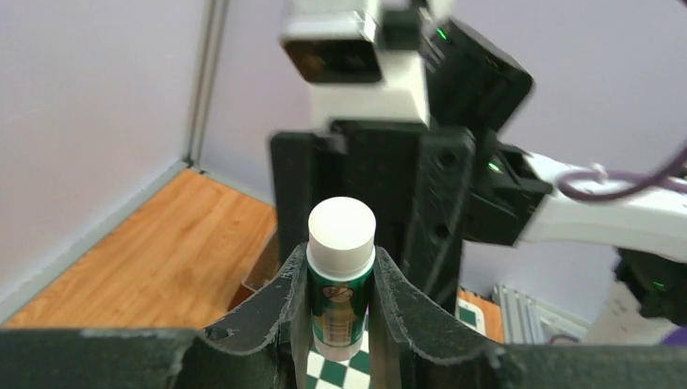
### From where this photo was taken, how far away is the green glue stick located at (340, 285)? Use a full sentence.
The green glue stick located at (340, 285) has a depth from the camera of 11.1 centimeters.

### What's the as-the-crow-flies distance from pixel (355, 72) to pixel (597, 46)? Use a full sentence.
Taking depth into account, pixel (355, 72) and pixel (597, 46) are 60.5 centimeters apart.

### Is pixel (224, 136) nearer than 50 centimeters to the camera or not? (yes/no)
No.

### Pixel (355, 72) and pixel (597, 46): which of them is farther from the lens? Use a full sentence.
Measured from the camera, the farther of pixel (355, 72) and pixel (597, 46) is pixel (597, 46).

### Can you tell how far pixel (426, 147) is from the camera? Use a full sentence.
The estimated depth of pixel (426, 147) from the camera is 17.9 centimeters.

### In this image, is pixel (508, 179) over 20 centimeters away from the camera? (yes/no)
Yes.

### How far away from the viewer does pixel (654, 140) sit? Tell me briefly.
The scene depth at pixel (654, 140) is 67.7 centimeters.

